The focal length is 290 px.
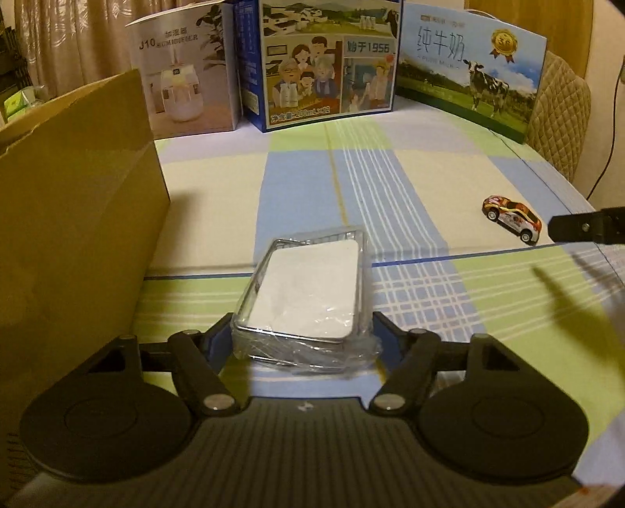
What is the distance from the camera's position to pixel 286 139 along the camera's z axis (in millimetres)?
339

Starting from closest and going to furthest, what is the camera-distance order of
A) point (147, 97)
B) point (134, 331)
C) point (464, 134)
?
point (134, 331)
point (147, 97)
point (464, 134)

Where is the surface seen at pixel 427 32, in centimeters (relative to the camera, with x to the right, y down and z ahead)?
(21.9, -38.4, 38.1)

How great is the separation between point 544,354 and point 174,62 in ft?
1.539

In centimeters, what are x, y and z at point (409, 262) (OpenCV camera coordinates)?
(7.4, 1.1, 19.9)

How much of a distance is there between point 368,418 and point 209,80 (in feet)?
1.250

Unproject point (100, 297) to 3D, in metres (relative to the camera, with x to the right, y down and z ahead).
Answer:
(-0.109, 0.027, 0.126)

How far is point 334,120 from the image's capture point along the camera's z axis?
0.388 meters

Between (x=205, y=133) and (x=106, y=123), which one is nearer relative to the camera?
(x=106, y=123)

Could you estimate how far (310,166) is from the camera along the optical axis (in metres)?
0.292

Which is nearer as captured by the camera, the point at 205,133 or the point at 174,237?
the point at 174,237

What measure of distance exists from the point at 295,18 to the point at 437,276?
12.49 inches

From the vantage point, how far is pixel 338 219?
23.4cm

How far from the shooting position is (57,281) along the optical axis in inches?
3.56

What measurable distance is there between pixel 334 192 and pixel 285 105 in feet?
0.543

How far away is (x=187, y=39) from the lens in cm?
26.6

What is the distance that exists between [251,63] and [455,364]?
367 millimetres

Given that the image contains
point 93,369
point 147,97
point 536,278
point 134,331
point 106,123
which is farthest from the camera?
point 147,97

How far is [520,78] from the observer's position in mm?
312

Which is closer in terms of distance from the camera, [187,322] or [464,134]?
[187,322]

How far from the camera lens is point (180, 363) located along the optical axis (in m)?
0.076

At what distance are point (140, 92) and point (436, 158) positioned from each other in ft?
1.033

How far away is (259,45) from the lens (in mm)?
275
